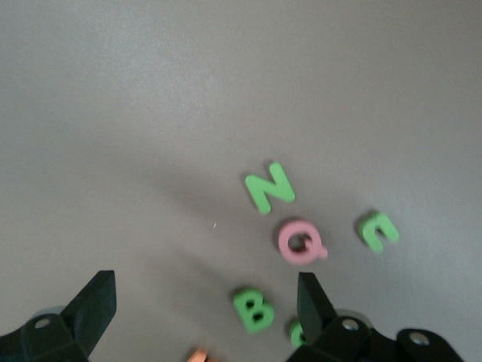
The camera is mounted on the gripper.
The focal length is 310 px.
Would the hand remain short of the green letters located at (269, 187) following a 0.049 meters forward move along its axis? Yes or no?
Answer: Yes
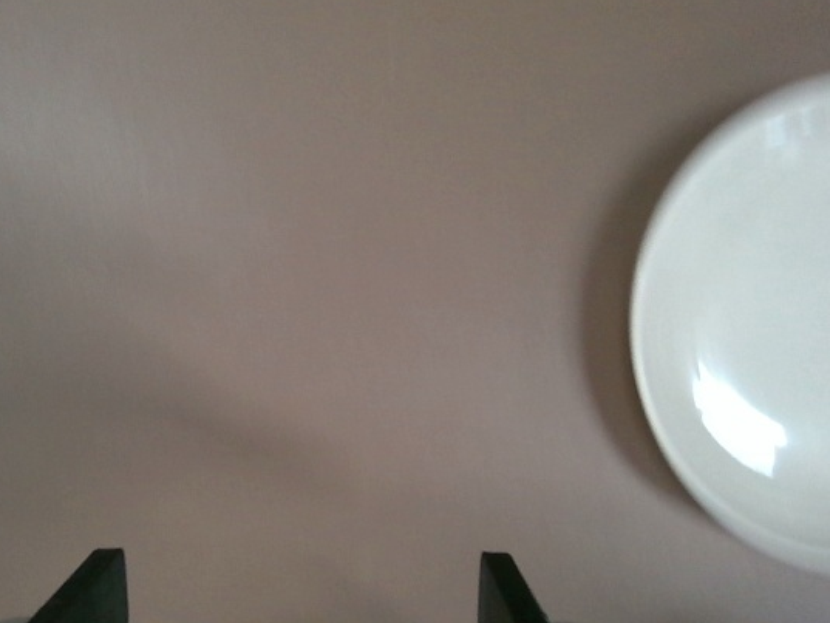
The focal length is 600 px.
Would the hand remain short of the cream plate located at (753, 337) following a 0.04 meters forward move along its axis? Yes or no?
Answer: Yes
